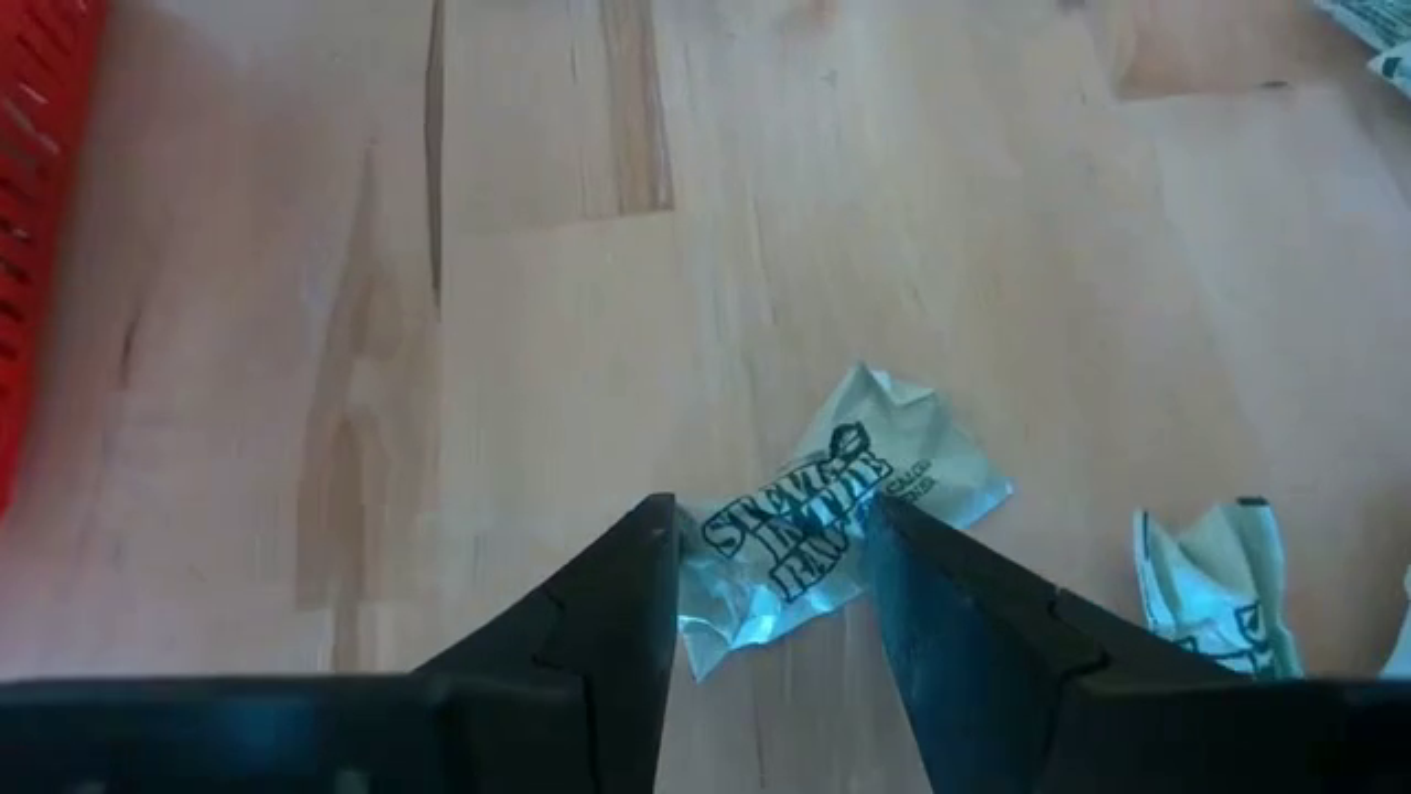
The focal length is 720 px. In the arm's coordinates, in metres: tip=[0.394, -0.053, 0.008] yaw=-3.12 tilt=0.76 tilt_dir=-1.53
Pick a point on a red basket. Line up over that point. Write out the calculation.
Red basket: pixel (36, 168)
Spot straight below the gripper: (777, 528)
Gap right in the picture ~ -0.130 m
Gap up in the picture ~ 0.063 m
Picture right, in the arm's axes = (cos(yaw), sin(yaw)) = (cos(-3.12), sin(-3.12)) = (-1.000, -0.022)
Picture up, in the arm's axes = (-sin(yaw), cos(yaw)) = (0.022, -1.000)
Move = gap right * picture right + gap up * picture up = -0.130 * (-1.000, -0.022) + 0.063 * (0.022, -1.000) = (0.131, -0.060) m
Target = tip + move = (0.394, -0.053) + (0.131, -0.060) = (0.525, -0.113) m
Distance to move = sqrt(0.131**2 + (-0.060)**2) = 0.144 m
Already lined up (within 0.02 m)? 0.144 >= 0.02, so no
